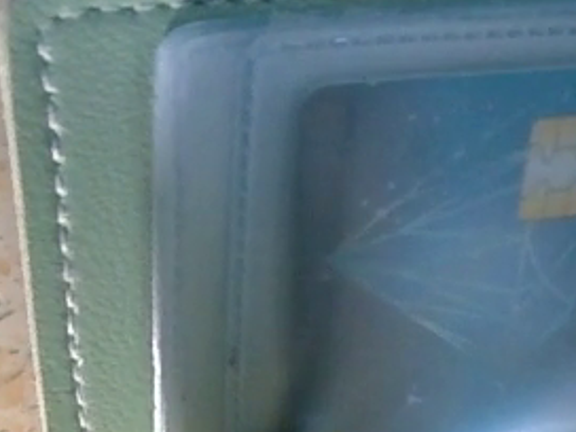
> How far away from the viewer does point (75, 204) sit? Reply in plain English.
The distance from the camera to point (75, 204) is 7.2 cm.
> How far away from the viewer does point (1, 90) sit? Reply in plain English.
The distance from the camera to point (1, 90) is 6.8 cm.
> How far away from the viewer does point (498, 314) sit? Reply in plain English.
The distance from the camera to point (498, 314) is 9.9 cm.
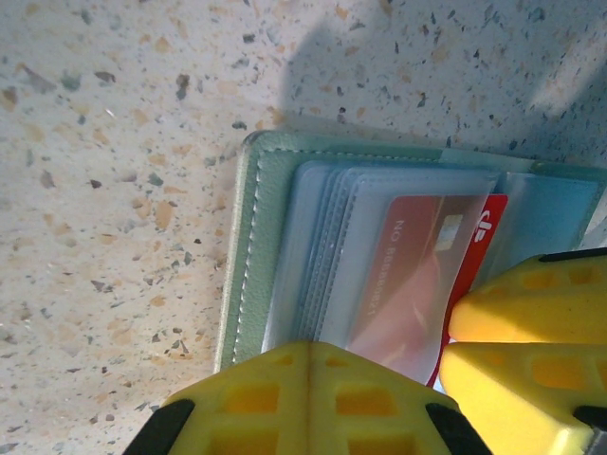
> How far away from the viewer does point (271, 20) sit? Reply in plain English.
The distance from the camera to point (271, 20) is 6.8 cm.
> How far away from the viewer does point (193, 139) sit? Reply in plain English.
The distance from the camera to point (193, 139) is 7.0 cm.
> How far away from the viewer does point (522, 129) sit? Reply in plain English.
The distance from the camera to point (522, 129) is 11.8 cm.
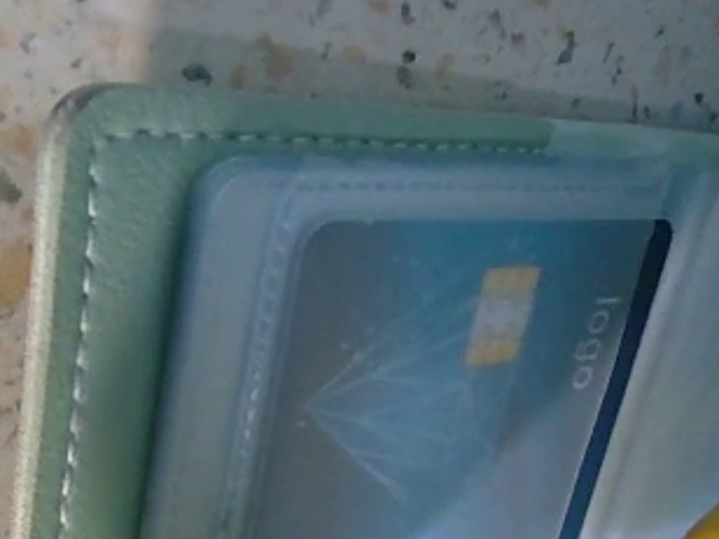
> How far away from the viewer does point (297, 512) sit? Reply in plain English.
The distance from the camera to point (297, 512) is 9.1 cm.
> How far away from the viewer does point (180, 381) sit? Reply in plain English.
The distance from the camera to point (180, 381) is 7.8 cm.
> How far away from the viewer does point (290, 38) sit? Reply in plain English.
The distance from the camera to point (290, 38) is 8.4 cm.
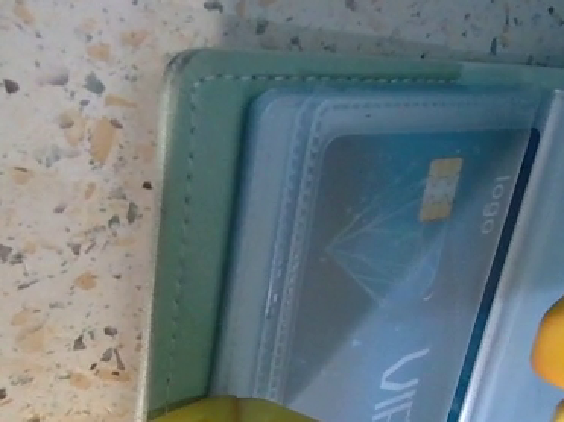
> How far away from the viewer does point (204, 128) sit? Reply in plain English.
The distance from the camera to point (204, 128) is 7.8 cm.
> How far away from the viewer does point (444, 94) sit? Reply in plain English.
The distance from the camera to point (444, 94) is 9.8 cm.
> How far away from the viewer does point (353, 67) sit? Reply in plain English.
The distance from the camera to point (353, 67) is 9.3 cm.
